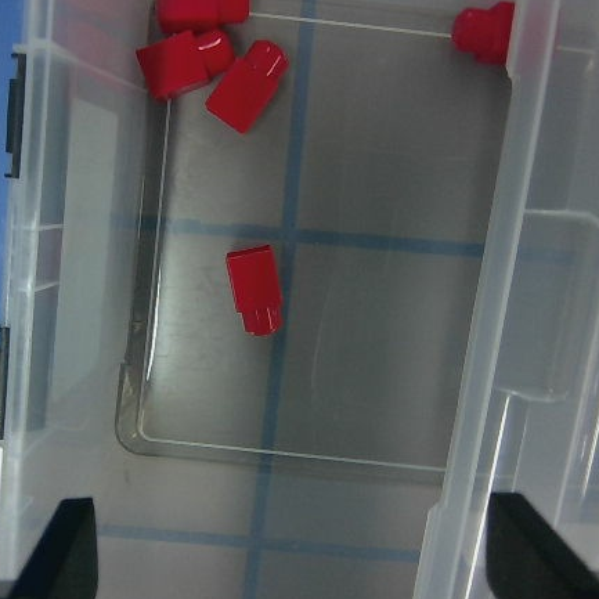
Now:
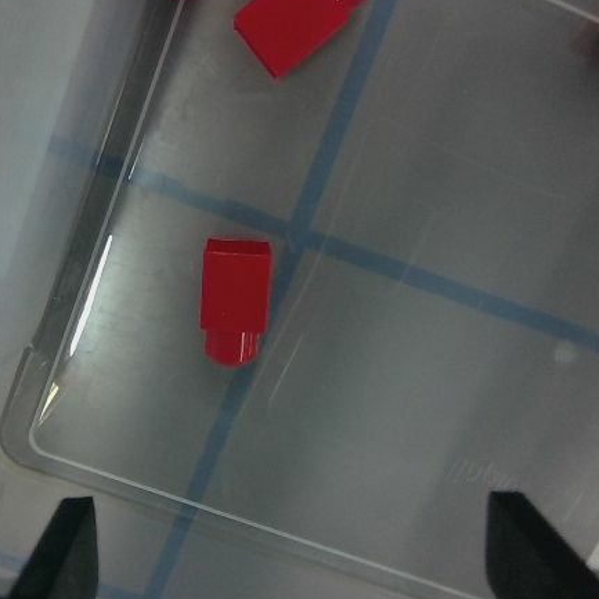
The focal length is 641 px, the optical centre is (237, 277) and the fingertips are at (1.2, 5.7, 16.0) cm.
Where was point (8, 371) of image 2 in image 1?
[114, 380]
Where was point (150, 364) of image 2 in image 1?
[210, 353]
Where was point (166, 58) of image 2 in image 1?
[168, 141]
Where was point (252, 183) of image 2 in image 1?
[247, 208]
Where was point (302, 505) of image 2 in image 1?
[347, 433]
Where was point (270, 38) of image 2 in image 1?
[231, 111]
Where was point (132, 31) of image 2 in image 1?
[142, 131]
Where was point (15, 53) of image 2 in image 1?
[86, 160]
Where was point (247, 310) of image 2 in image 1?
[266, 290]
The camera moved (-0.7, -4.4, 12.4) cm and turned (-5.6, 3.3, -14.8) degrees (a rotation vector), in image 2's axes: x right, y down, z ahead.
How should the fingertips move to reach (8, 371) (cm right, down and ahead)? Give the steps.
In image 1: (114, 380)
Lens distortion: small
Without the rotation = (114, 380) rotated by (5.6, -3.3, 14.8) degrees = (62, 279)
Shift in y = 279 - 371 = -92 px
Pixels from centre = 279 - 277 = 2 px
Depth = (focal length * move down - pixels from centre * move ahead) / shift = (641 * (-4.4) - 2 * 12.4) / (-92) = (-2820.4 - 24.8) / (-92) = -2845.2 / (-92) = 30.9 cm
Right of the camera = (x - centre x) * depth / focal length = (8 - 237) * 30.9 / 641 = -11.0 cm
Down from the camera = (y - centre y) * depth / focal length = (371 - 277) * 30.9 / 641 = 4.5 cm
Offset = (right, down, depth) - fingertips = (-11.0, 4.5, 30.9) - (1.2, 5.7, 16.0) = (-12.2, -1.2, 14.9) cm
Between the fingers? no
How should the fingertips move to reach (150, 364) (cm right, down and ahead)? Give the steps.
In image 1: (210, 353)
Lens distortion: small
Without the rotation = (210, 353) rotated by (5.6, -3.3, 14.8) degrees = (163, 277)
Shift in y = 277 - 364 = -87 px
Pixels from centre = 277 - 277 = 0 px
Depth = (focal length * move down - pixels from centre * move ahead) / shift = (641 * (-4.4) - 0 * 12.4) / (-87) = (-2820.4 - 0) / (-87) = -2820.4 / (-87) = 32.4 cm
Right of the camera = (x - centre x) * depth / focal length = (150 - 237) * 32.4 / 641 = -4.4 cm
Down from the camera = (y - centre y) * depth / focal length = (364 - 277) * 32.4 / 641 = 4.4 cm
Offset = (right, down, depth) - fingertips = (-4.4, 4.4, 32.4) - (1.2, 5.7, 16.0) = (-5.6, -1.3, 16.4) cm
Between the fingers? no
